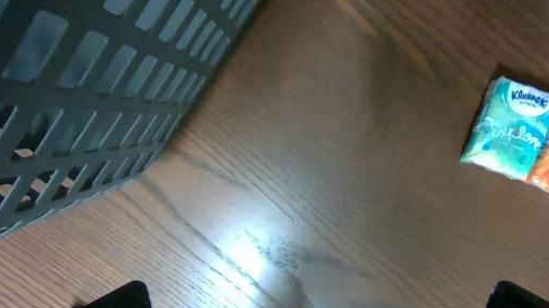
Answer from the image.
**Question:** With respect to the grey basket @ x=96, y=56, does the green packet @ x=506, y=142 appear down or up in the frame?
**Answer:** down

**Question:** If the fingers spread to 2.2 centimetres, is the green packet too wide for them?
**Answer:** yes

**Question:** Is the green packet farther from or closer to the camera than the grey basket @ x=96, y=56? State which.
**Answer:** farther

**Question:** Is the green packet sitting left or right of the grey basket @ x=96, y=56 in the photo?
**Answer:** right

